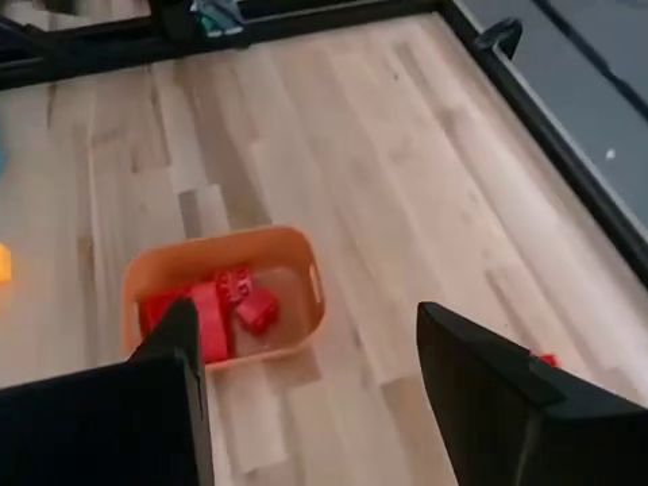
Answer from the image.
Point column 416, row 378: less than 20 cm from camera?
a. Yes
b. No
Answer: b
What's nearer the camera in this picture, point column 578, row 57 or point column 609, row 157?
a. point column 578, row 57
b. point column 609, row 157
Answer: b
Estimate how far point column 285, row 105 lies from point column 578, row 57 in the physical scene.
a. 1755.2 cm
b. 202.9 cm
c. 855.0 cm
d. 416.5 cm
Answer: b
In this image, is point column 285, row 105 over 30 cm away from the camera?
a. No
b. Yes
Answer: b
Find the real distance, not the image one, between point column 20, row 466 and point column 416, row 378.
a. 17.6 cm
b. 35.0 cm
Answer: b
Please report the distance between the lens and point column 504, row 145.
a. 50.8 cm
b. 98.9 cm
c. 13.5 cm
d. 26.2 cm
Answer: a
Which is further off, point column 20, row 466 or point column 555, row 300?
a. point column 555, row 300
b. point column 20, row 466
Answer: a
